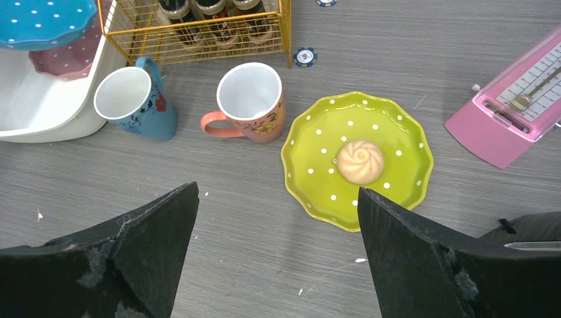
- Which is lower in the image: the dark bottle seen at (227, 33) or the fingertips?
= the fingertips
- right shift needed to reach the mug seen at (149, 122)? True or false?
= false
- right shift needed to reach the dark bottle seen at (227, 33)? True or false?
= false
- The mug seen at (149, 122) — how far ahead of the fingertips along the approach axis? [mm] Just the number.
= 205
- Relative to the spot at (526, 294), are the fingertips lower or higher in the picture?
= higher
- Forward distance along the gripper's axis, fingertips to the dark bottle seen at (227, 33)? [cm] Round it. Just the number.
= 34
